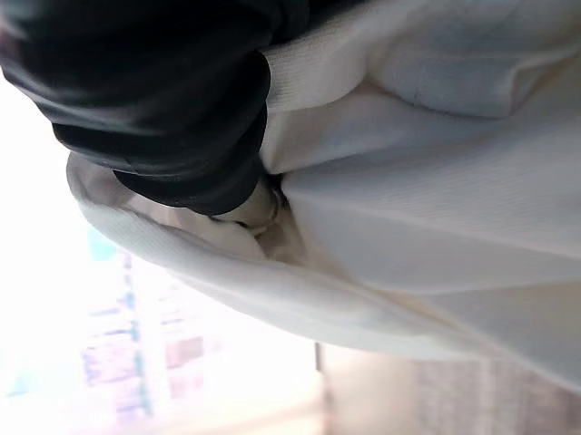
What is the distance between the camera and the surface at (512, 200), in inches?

2.8

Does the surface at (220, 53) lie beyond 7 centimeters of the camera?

no

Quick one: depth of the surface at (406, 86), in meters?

0.068

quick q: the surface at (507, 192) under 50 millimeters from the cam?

no

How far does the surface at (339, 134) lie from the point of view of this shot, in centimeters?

7.8

